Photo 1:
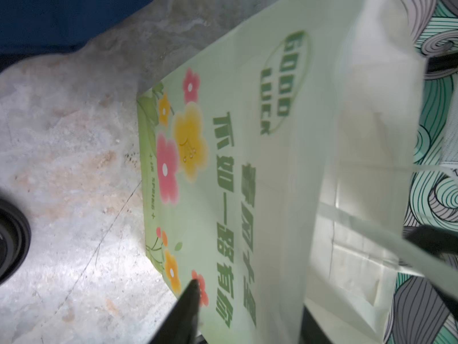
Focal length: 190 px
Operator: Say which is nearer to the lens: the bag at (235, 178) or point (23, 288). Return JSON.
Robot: {"estimate": "bag at (235, 178)"}
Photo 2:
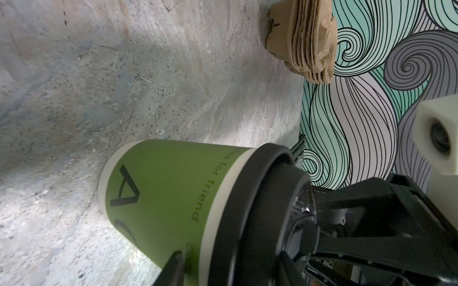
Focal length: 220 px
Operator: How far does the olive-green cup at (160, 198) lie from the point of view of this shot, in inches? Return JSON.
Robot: {"estimate_in": 4.4}
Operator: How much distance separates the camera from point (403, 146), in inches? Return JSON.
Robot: {"estimate_in": 22.9}
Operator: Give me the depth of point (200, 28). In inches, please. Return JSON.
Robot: {"estimate_in": 8.2}
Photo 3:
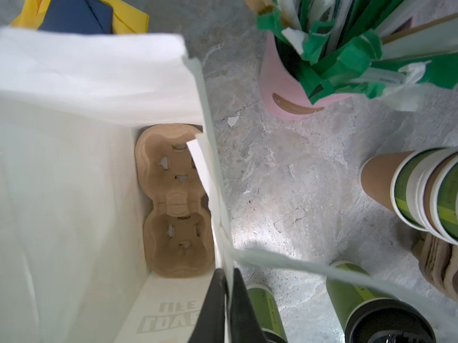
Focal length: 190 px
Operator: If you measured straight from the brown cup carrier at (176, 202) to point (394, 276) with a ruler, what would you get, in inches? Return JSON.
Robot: {"estimate_in": 14.4}
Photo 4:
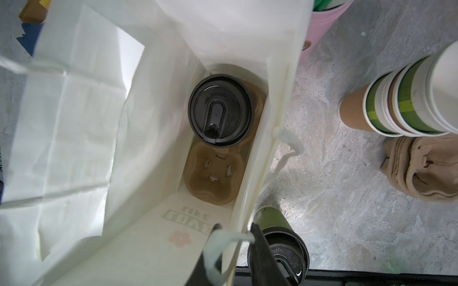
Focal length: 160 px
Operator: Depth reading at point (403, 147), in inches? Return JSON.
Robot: {"estimate_in": 10.2}
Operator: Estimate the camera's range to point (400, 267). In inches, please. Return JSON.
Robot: {"estimate_in": 13.1}
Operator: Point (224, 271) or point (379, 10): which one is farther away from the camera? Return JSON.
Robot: {"estimate": "point (379, 10)"}
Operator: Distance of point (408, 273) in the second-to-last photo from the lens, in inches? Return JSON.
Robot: {"estimate_in": 12.4}
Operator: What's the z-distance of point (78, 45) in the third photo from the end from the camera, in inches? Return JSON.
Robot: {"estimate_in": 4.9}
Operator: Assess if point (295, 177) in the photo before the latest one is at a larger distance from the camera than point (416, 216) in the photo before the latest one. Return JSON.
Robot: {"estimate": true}
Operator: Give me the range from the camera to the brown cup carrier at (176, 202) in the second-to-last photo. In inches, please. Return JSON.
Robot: {"estimate_in": 11.1}
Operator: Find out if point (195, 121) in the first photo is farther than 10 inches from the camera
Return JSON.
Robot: {"estimate": false}
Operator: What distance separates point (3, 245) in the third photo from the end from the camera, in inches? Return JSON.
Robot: {"estimate_in": 4.3}
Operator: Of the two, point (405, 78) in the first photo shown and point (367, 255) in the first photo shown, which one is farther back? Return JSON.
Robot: {"estimate": "point (367, 255) in the first photo shown"}
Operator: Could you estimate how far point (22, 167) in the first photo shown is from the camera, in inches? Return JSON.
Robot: {"estimate_in": 7.9}
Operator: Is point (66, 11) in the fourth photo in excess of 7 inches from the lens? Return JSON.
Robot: {"estimate": false}
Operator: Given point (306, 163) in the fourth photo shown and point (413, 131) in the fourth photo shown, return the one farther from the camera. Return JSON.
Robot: {"estimate": "point (306, 163) in the fourth photo shown"}
